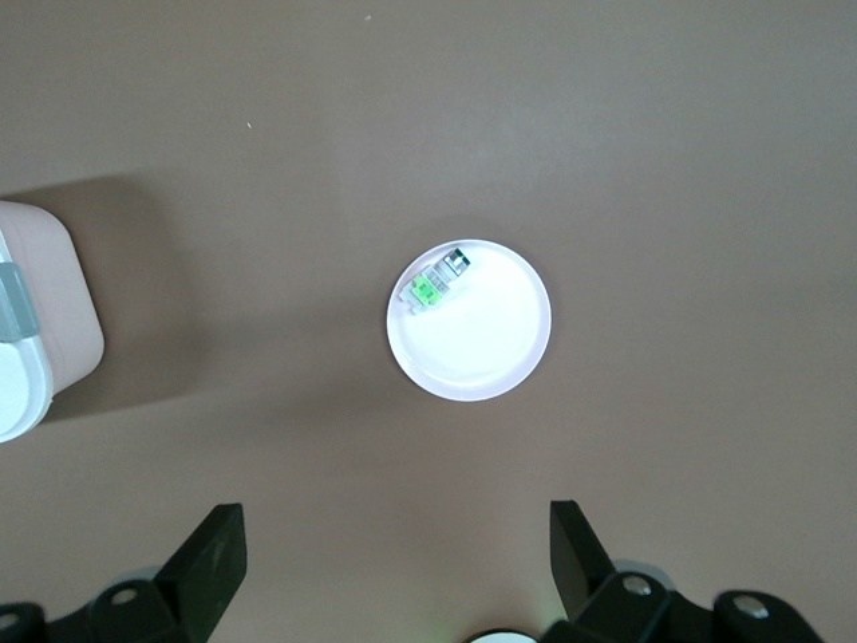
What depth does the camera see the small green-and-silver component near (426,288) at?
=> 22.1 inches.
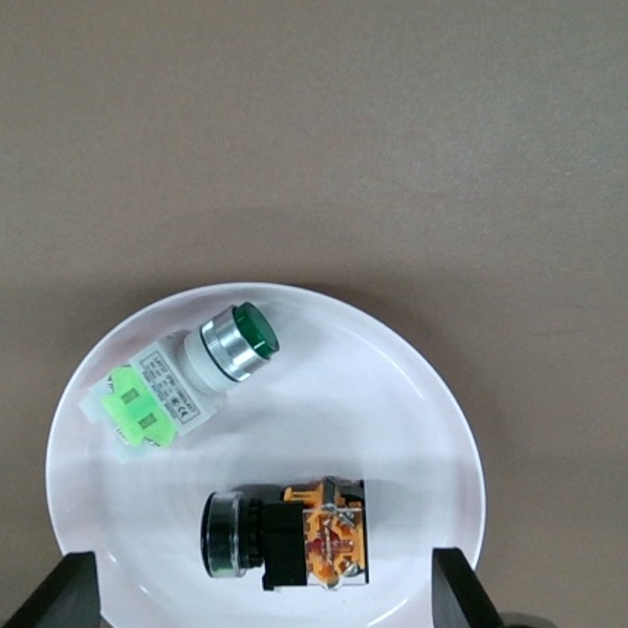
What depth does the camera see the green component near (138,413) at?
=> 8.7 inches.
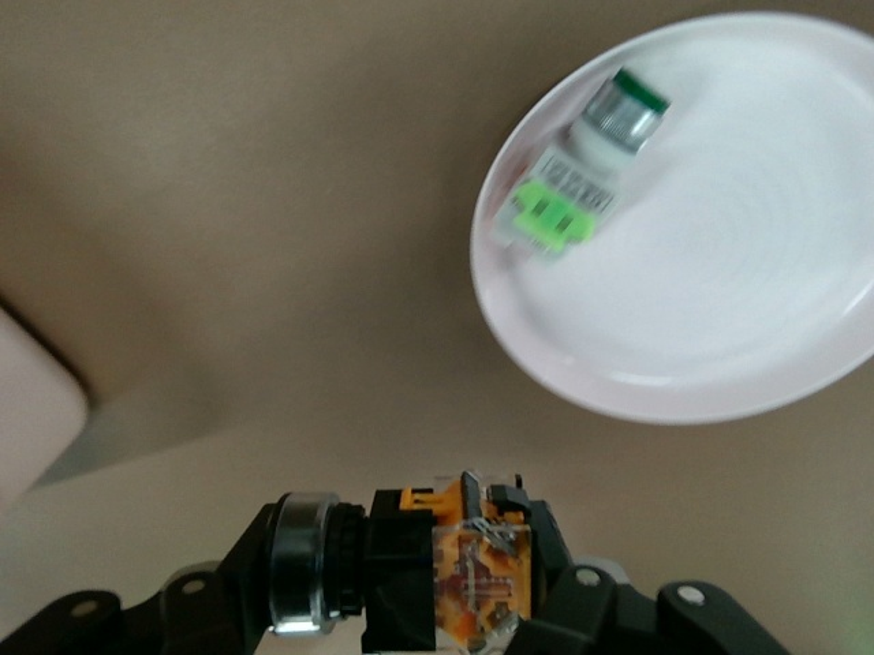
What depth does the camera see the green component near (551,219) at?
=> 8.5 inches.
